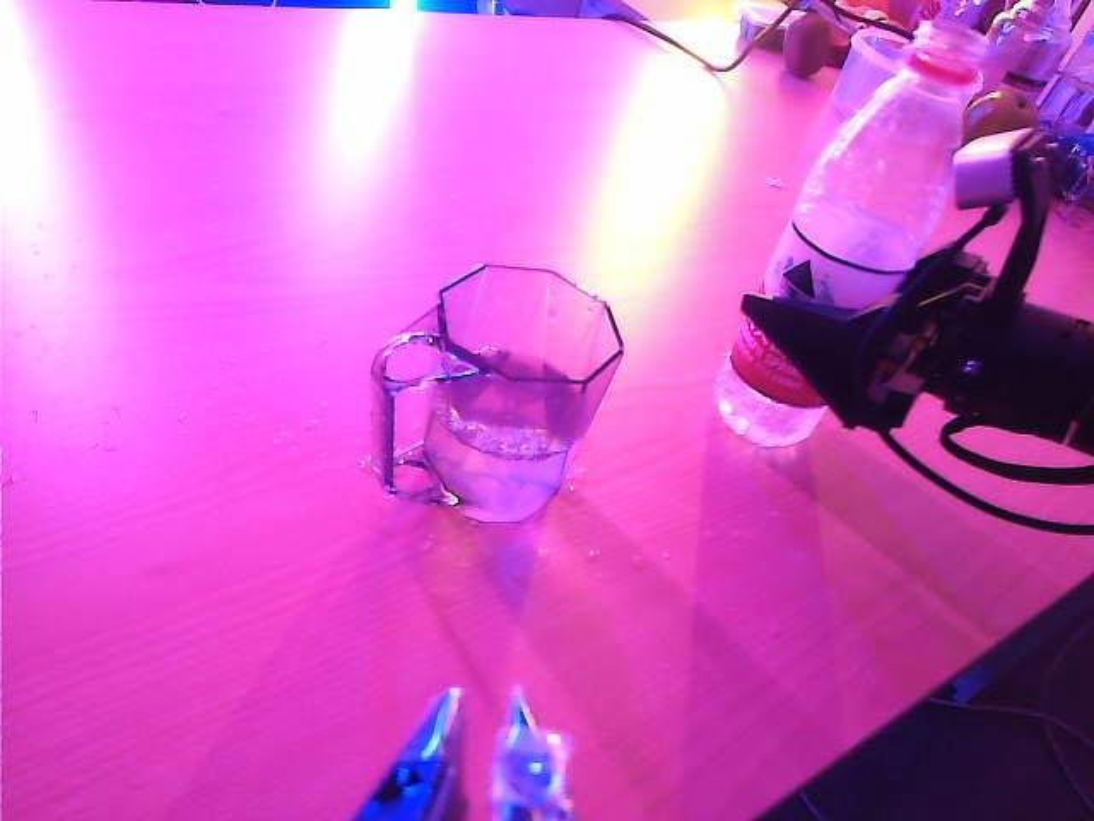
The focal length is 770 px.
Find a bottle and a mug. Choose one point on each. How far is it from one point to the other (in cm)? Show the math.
Bottle: at (876, 192), depth ≈ 37.1 cm
Mug: at (491, 385), depth ≈ 30.8 cm
Gap in the image plane ≈ 20.1 cm
Depth gap = 37.1 - 30.8 = 6.3 cm
Distance = √(gap in the image plane² + depth gap²) = √(20.1² + 6.3²) = 21.1 cm
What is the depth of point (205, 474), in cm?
36.4
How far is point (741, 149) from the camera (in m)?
0.811
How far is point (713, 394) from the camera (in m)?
0.499
